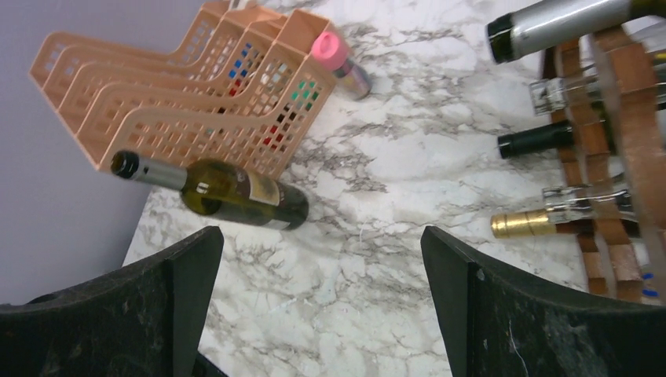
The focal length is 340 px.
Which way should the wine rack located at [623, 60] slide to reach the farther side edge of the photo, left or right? Left
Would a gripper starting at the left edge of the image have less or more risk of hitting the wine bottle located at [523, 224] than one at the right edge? Less
